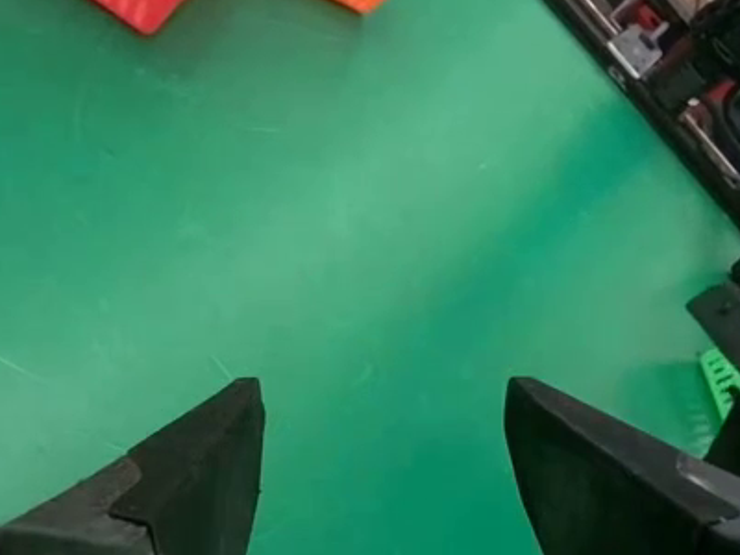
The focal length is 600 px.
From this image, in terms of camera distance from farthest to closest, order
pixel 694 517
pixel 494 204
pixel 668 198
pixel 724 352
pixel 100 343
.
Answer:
pixel 668 198
pixel 494 204
pixel 724 352
pixel 100 343
pixel 694 517

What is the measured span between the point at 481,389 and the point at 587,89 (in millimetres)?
441

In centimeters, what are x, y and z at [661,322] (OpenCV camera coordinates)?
(20.2, 3.2, 43.0)

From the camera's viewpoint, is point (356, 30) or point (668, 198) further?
point (668, 198)

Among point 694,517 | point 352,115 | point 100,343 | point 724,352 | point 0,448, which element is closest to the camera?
point 694,517

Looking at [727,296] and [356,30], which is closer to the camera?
[727,296]

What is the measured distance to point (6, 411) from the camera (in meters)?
0.142

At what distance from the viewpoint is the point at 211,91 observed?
255mm

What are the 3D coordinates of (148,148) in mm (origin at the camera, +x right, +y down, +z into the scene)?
(-81, -47, 216)

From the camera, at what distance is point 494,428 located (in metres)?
0.258

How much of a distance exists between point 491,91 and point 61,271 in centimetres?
35.6

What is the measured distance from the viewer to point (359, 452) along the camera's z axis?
205 millimetres

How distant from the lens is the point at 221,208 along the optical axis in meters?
0.224

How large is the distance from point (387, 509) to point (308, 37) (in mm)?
247

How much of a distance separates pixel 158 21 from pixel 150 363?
5.92 inches

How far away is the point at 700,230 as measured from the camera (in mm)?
604

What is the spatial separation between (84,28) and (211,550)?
0.725 feet

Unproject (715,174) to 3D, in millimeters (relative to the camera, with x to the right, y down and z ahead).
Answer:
(364, -108, 662)

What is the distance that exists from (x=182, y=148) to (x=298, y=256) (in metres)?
0.060

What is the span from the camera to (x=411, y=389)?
23.8 centimetres

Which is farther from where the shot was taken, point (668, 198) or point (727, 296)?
point (668, 198)

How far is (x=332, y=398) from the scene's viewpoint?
210 mm

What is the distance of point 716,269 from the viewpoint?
57.1cm
